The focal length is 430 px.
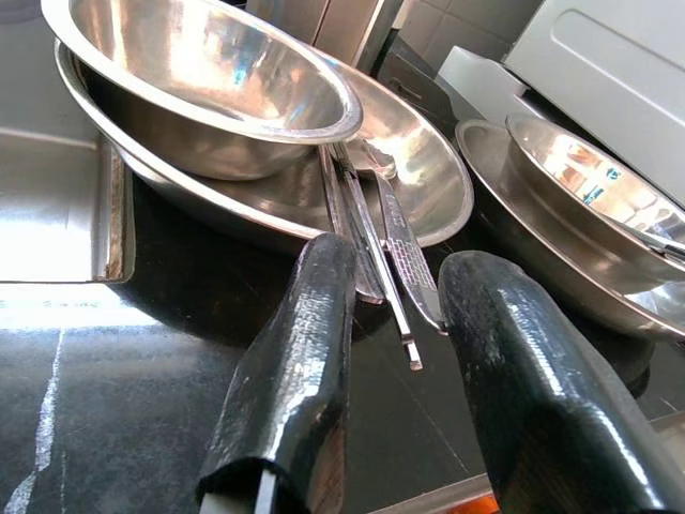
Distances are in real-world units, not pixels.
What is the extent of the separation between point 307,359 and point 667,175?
429 millimetres

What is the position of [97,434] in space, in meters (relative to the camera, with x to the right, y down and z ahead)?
(-0.059, 0.043, 0.101)

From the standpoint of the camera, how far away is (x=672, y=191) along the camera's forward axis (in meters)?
0.363

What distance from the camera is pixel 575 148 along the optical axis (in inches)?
11.86

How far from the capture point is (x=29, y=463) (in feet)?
0.302

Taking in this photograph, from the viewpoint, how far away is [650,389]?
239 mm

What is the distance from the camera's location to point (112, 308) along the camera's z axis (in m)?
0.126

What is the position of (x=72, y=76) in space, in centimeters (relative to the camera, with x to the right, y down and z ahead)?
(-8.3, -5.5, 12.9)

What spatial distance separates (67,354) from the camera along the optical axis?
11.1cm

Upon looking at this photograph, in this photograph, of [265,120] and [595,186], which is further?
[595,186]

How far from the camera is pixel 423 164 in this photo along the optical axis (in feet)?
0.791

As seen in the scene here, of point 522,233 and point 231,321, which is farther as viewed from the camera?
point 522,233

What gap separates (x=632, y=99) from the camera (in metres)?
0.393

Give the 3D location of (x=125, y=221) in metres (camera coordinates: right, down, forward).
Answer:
(-0.078, -0.012, 0.153)

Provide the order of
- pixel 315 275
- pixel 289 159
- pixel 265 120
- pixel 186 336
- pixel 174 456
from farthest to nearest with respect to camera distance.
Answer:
1. pixel 265 120
2. pixel 289 159
3. pixel 186 336
4. pixel 174 456
5. pixel 315 275

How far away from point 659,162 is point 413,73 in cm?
25.3

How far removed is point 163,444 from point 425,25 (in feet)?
2.081

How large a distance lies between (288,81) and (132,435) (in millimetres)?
181

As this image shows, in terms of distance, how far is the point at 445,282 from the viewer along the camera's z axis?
3.48 inches

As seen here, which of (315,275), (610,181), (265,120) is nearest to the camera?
(315,275)

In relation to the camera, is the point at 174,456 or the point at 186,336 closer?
the point at 174,456

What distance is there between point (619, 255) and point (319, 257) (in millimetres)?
203

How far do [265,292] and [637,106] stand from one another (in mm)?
409
